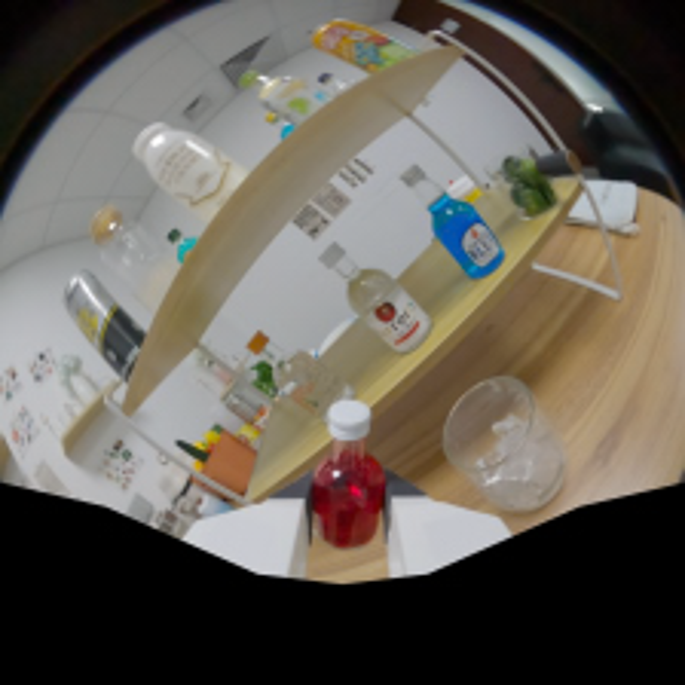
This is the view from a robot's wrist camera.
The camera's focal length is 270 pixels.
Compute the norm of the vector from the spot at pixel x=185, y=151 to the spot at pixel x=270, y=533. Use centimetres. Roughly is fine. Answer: About 23 centimetres
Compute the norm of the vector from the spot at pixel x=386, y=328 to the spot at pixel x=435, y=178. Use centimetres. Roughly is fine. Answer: About 207 centimetres
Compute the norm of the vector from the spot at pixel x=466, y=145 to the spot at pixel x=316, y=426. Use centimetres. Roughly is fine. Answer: About 241 centimetres
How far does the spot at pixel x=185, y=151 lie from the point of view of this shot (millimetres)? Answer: About 129 millimetres
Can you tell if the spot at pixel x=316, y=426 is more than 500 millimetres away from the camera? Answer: Nope
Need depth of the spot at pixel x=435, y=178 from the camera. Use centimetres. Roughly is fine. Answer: About 168 centimetres
